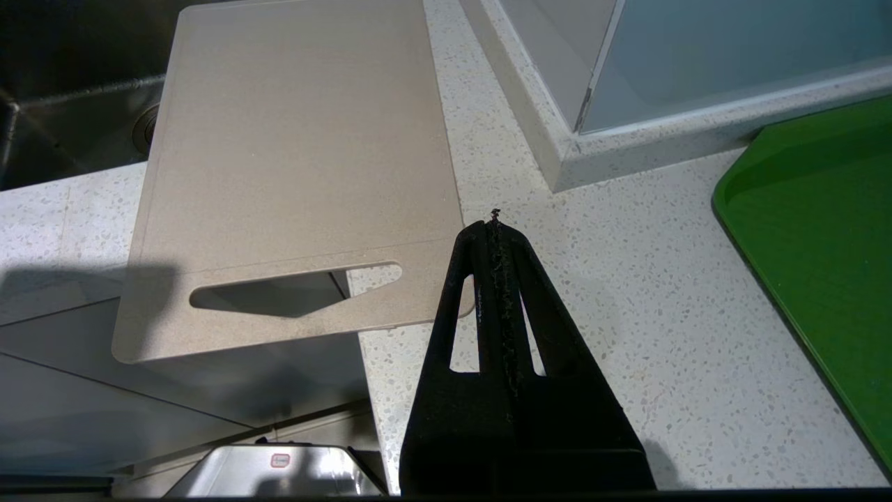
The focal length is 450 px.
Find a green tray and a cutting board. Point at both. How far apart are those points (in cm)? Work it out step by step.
Green tray: pixel (822, 229), depth ≈ 33.4 cm
Cutting board: pixel (293, 161), depth ≈ 36.8 cm
Difference across the image ≈ 41.2 cm
Depth difference = 36.8 - 33.4 = 3.4 cm
Straight-line distance = √(difference across the image² + depth difference²) = √(41.2² + 3.4²) = 41.3 cm
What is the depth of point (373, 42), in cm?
43.0
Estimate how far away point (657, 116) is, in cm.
32.6
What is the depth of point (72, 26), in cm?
62.3
